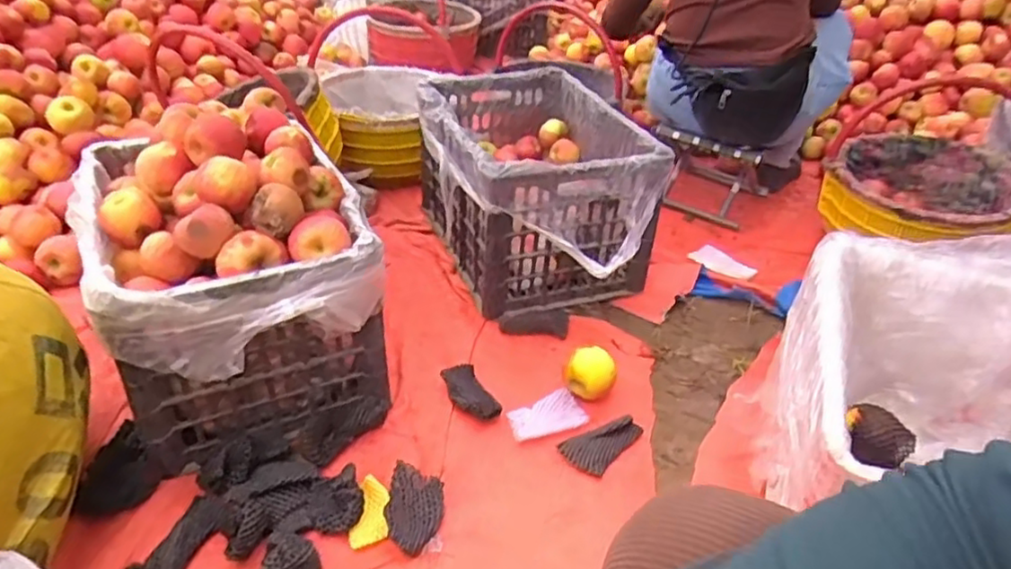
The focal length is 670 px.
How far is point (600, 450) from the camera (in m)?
0.97
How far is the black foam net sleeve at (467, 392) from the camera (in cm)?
105.9
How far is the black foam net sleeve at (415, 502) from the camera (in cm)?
87.2
